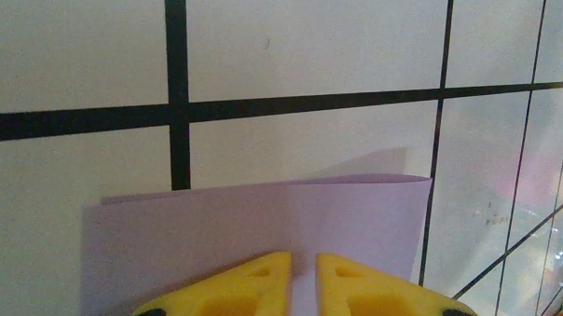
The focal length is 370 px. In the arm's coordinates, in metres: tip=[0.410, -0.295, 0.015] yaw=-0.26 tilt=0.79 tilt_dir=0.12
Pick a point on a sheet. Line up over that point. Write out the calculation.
Sheet: at (253, 212)
Where the gripper would land: (291, 263)
Error right in the picture: about -0.012 m
Error up in the picture: about 0.018 m
Picture right, in the arm's axes = (cos(yaw), sin(yaw)) = (cos(-0.26), sin(-0.26)) = (0.966, -0.257)
Picture up, in the arm's axes = (-sin(yaw), cos(yaw)) = (0.257, 0.966)
Move = error right * picture right + error up * picture up = -0.012 * (0.966, -0.257) + 0.018 * (0.257, 0.966) = (-0.007, 0.020) m
New position = tip + move = (0.410, -0.295) + (-0.007, 0.020) = (0.403, -0.275) m
Distance to move = sqrt((-0.007)^2 + 0.020^2) = 0.021 m
Lined up already (within 0.02 m)? 0.021 >= 0.02, so no
